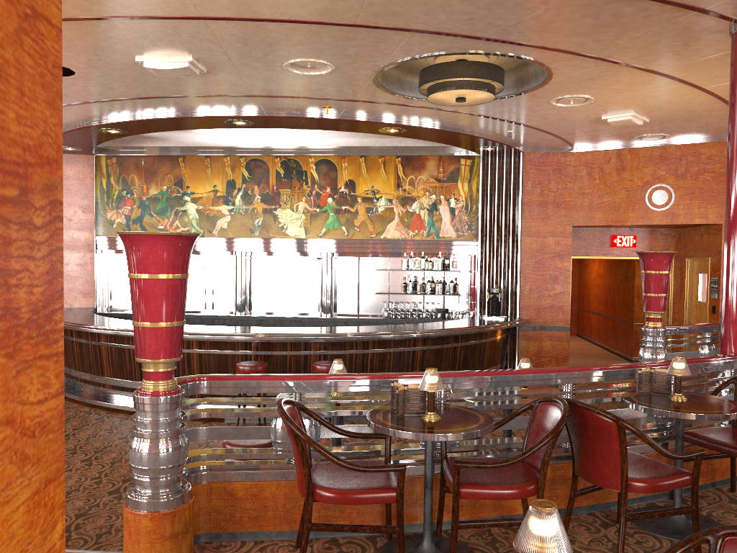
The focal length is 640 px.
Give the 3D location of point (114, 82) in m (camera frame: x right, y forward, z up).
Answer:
(-2.49, 6.26, 1.99)

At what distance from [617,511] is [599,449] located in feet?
2.59

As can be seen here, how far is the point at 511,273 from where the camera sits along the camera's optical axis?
9757 millimetres

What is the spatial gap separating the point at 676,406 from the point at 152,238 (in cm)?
290

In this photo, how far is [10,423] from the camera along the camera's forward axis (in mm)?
861

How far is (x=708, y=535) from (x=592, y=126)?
23.0 ft

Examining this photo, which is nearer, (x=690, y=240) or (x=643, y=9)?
(x=643, y=9)

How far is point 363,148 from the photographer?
10.1 meters

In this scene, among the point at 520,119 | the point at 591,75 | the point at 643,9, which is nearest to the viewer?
the point at 643,9

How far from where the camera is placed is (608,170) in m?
9.35

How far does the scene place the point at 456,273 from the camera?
10.3 meters

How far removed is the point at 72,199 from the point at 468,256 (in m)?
6.51

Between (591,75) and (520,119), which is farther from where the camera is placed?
(520,119)

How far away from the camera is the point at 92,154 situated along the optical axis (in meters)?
10.4

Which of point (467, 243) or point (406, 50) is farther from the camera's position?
point (467, 243)

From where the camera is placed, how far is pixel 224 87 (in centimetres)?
639

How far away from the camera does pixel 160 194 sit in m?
10.4

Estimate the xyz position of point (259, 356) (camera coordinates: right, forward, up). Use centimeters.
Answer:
(-127, 743, -83)

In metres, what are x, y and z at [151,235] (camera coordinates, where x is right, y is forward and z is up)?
(-0.99, 2.90, 0.23)

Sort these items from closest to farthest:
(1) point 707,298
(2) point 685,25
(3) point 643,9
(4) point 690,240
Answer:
(3) point 643,9
(2) point 685,25
(1) point 707,298
(4) point 690,240

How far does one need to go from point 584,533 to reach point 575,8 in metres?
3.32

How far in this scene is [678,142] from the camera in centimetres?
885

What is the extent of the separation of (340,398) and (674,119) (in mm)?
6103
